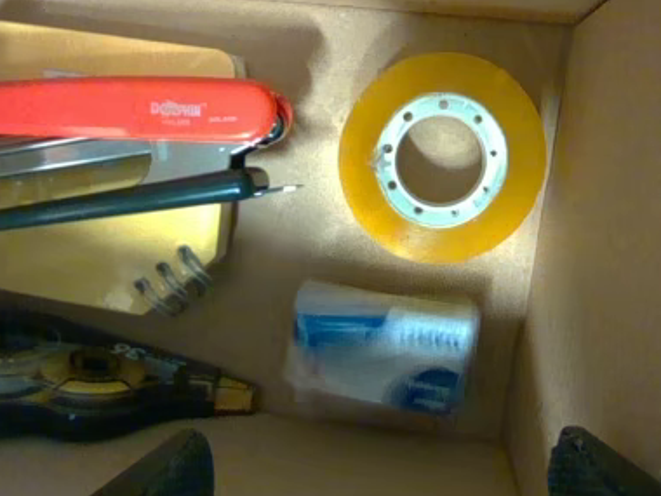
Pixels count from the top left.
Quick check: the yellow tape roll located at (437, 86) wider than 70 millimeters? Return a boolean.
False
What depth would a depth sensor at the camera report for the yellow tape roll located at (437, 86)? [mm]
151 millimeters.
